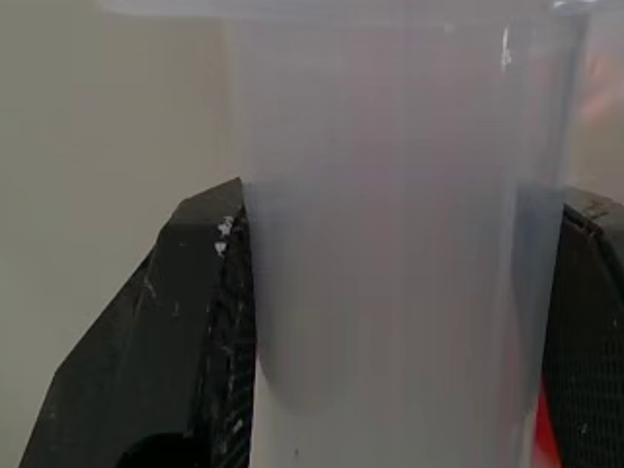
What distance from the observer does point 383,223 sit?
8.0 cm

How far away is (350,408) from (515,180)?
0.032m

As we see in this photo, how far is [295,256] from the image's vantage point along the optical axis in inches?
3.33

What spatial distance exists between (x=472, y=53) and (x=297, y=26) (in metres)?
0.017

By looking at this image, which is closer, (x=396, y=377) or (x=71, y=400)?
(x=71, y=400)

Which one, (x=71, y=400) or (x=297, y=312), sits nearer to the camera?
(x=71, y=400)

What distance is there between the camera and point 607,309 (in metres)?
0.072

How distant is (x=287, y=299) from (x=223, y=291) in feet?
0.049

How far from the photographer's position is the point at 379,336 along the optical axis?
3.36 inches

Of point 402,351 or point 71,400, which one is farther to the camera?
point 402,351

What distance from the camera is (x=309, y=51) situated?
7.5 centimetres

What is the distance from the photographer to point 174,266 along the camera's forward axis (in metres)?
0.074

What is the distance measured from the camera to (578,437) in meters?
0.079

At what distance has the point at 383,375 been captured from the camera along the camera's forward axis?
8.8 cm

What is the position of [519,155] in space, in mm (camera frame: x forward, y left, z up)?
(79, -22, 8)

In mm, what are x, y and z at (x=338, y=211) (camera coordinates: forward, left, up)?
(81, -3, 2)

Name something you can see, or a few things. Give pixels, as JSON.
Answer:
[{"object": "clear syringe", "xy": [390, 316]}]
